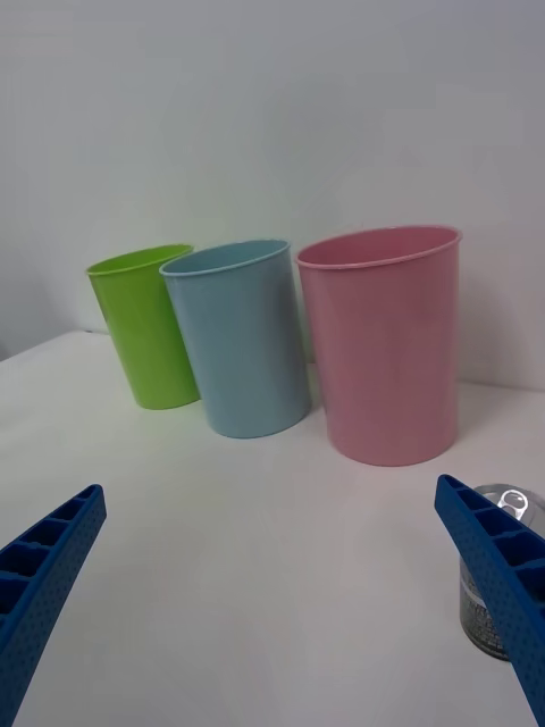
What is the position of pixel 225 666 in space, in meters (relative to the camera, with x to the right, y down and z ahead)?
(-0.030, 0.210, 0.310)

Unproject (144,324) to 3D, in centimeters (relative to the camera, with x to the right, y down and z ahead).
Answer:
(-17.1, -5.9, 62.1)

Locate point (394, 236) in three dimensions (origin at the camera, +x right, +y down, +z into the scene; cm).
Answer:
(14.1, -14.4, 49.4)

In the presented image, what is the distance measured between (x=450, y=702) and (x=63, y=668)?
0.894 ft

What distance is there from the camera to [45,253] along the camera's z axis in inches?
42.26

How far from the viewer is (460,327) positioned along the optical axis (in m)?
0.557

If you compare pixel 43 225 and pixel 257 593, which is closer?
pixel 257 593

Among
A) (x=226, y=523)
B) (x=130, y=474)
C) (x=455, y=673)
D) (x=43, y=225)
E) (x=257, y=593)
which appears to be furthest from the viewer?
(x=43, y=225)

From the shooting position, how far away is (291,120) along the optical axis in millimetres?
567

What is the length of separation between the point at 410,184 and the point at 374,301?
0.214 m

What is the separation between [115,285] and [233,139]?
0.873 feet

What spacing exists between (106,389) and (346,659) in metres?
0.625

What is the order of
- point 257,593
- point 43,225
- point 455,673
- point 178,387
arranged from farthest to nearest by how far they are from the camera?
point 43,225, point 178,387, point 257,593, point 455,673

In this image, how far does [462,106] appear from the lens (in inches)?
17.85

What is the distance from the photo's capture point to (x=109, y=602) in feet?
1.237

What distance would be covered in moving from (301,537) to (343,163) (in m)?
0.438

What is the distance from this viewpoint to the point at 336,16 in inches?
19.12

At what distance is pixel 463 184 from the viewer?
48.4 cm

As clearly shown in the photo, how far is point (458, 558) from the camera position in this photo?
354 millimetres

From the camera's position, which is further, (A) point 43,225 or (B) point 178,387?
(A) point 43,225

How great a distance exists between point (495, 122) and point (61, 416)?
713 millimetres

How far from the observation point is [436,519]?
1.290ft

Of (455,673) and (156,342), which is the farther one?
(156,342)
